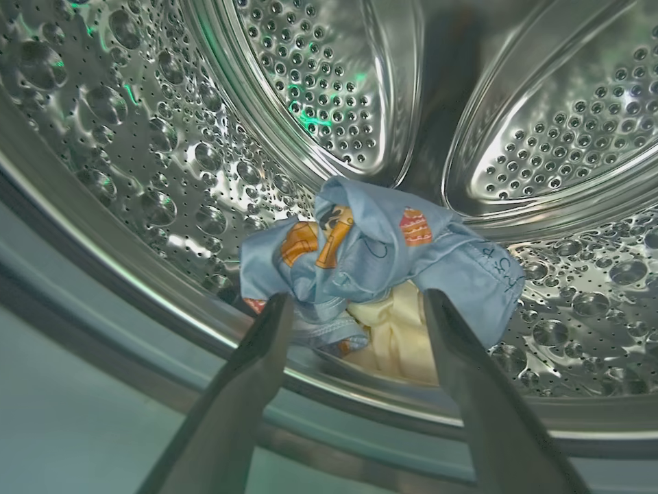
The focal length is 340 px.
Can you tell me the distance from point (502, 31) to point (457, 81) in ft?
0.152

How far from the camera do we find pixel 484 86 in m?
0.265

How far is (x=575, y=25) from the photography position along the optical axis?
222 millimetres

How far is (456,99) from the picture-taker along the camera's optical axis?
27.9cm

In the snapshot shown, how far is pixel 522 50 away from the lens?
24.1cm

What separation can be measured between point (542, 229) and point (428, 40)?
200mm

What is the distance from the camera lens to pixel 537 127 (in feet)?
0.925

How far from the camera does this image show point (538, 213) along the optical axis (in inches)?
12.19

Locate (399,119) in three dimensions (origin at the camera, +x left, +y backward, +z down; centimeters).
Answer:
(-6.6, -30.9, -12.0)

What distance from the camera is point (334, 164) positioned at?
1.170ft

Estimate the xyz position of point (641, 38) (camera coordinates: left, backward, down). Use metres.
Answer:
(-0.230, -0.217, -0.154)

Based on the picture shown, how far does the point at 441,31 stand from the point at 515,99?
3.43 inches

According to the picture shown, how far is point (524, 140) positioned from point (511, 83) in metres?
0.055

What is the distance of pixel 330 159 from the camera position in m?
0.354

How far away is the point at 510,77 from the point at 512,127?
46 mm

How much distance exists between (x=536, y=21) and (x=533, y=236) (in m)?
0.182

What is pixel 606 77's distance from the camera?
24.1 cm

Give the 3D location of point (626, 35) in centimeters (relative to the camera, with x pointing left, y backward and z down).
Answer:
(-21.9, -21.9, -15.6)
